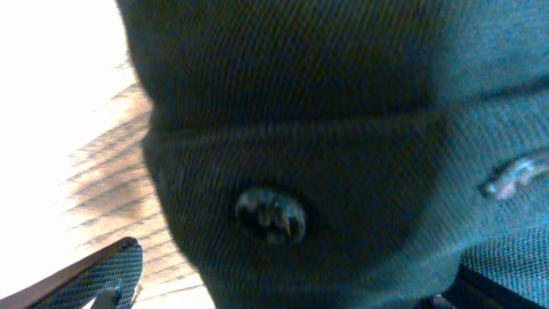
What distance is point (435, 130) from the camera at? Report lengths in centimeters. 6.4 cm
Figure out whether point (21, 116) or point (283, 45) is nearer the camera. point (283, 45)
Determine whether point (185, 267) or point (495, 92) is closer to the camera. point (495, 92)
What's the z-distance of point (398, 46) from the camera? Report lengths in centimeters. 6.3 cm
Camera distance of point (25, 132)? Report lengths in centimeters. 9.7 cm
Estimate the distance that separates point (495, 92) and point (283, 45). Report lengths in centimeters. 5.0 cm
